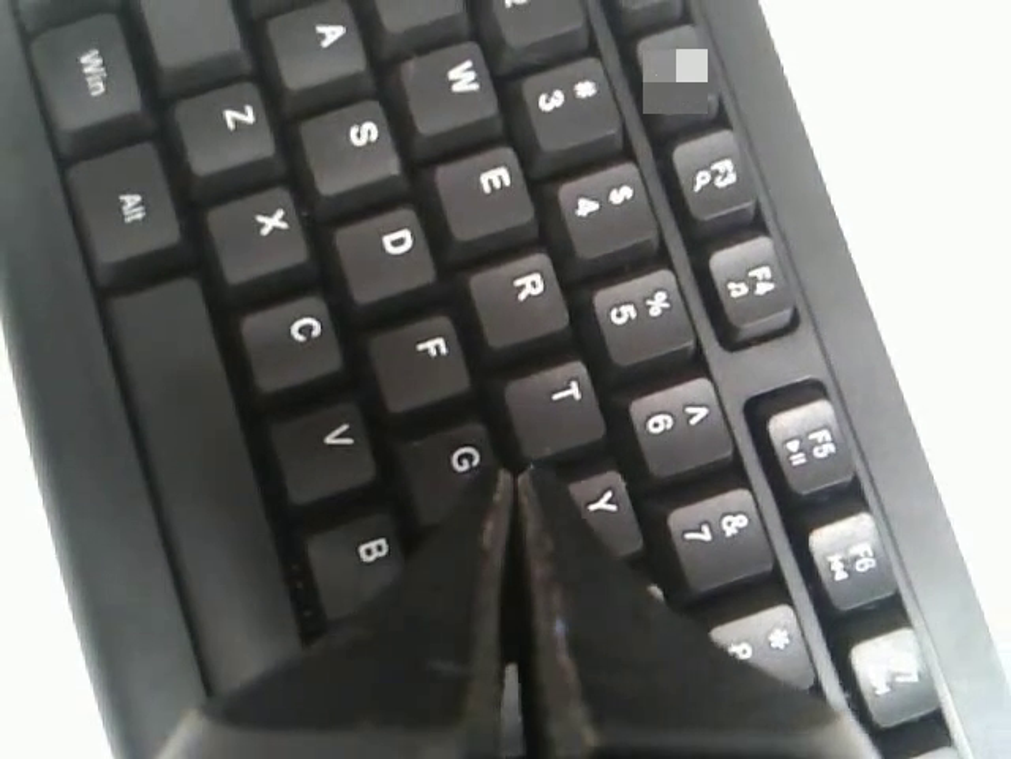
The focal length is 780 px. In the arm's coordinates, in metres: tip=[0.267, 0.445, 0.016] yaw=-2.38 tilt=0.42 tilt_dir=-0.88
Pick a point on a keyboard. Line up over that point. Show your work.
Keyboard: pixel (345, 256)
Spot straight below the gripper: (511, 557)
Offset right in the picture ≈ -0.029 m
Offset up in the picture ≈ 0.048 m
Picture right, in the arm's axes = (cos(yaw), sin(yaw)) = (cos(-2.38), sin(-2.38)) = (-0.724, -0.690)
Picture up, in the arm's axes = (-sin(yaw), cos(yaw)) = (0.690, -0.724)
Move = offset right × picture right + offset up × picture up = -0.029 × (-0.724, -0.690) + 0.048 × (0.690, -0.724) = (0.054, -0.015) m
New position = tip + move = (0.267, 0.445) + (0.054, -0.015) = (0.321, 0.430) m
Distance to move = √(0.054² + (-0.015)²) = 0.056 m
Lined up already (within 0.02 m)? 0.056 ≥ 0.02, so no
